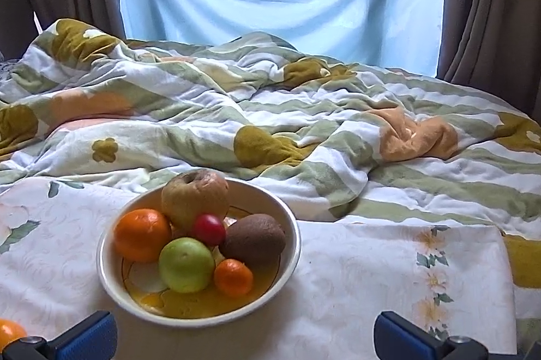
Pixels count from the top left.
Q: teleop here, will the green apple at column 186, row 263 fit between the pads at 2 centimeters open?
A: No.
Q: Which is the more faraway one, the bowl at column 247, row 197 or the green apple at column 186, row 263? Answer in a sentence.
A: When the bowl at column 247, row 197 and the green apple at column 186, row 263 are compared by camera distance, the farther is the bowl.
